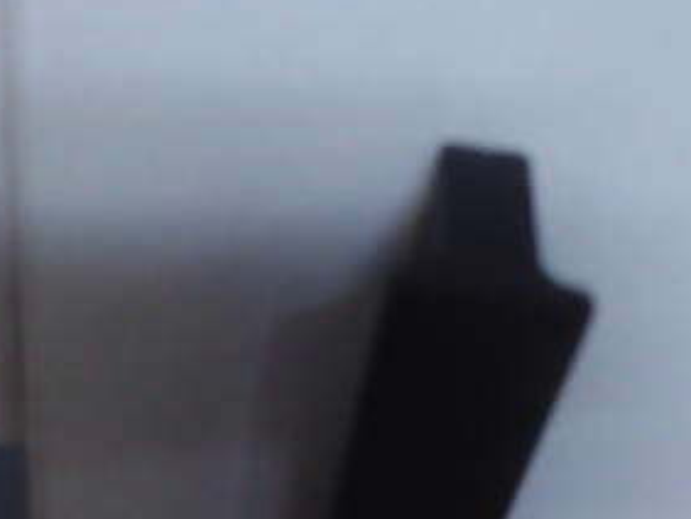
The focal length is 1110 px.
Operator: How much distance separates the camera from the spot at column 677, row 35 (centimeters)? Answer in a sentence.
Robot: The depth is 6 cm.
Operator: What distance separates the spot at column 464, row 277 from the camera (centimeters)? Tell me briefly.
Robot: Looks like 6 cm.
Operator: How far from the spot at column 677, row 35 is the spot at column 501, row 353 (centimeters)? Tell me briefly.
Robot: ~2 cm
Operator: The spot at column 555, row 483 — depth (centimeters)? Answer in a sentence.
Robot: The camera is 10 cm from the spot at column 555, row 483.
